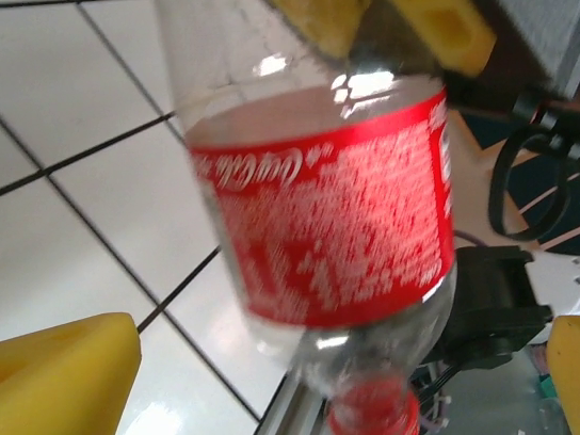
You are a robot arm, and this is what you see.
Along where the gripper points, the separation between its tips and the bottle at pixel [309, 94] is 0.012 m.
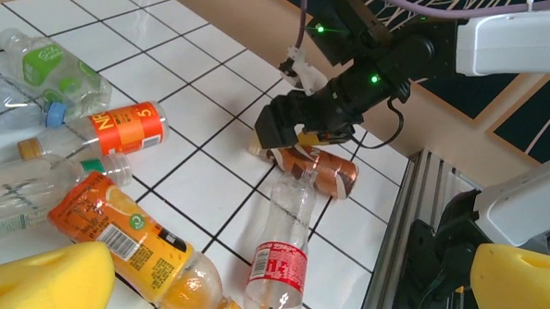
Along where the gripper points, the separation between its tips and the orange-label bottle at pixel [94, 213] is 0.184 m.
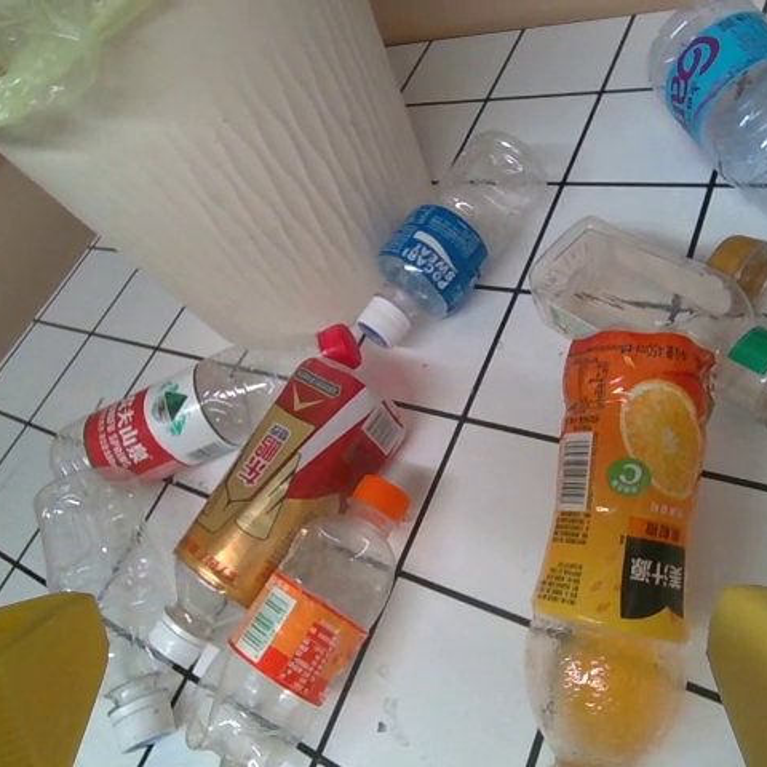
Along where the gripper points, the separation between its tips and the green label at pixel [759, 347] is 0.200 m.
